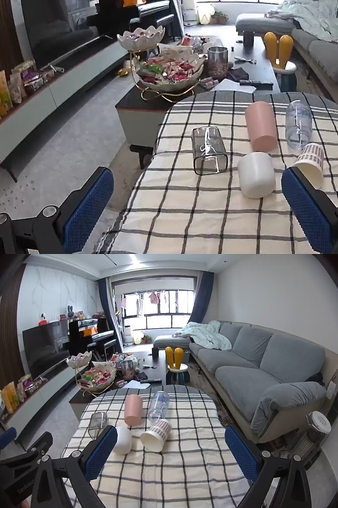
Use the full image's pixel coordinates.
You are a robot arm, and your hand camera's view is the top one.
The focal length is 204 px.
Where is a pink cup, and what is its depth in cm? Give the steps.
Pixel: (260, 126)
Opposite edges: (247, 130), (275, 124)
Size in the image = sqrt((275 - 247)**2 + (130 - 124)**2) = 29 px
True size ~ 6.6 cm
Distance from the camera = focal length * true size / size in the image = 204 * 6.6 / 29 = 46.4 cm
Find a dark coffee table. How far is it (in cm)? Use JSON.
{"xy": [262, 71], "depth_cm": 105.4}
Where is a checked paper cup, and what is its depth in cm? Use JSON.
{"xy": [309, 162], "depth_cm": 31.7}
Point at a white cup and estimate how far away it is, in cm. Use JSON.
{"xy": [257, 175], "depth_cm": 32.9}
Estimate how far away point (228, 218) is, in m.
0.314
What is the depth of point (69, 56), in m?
1.788
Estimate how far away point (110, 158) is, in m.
1.137
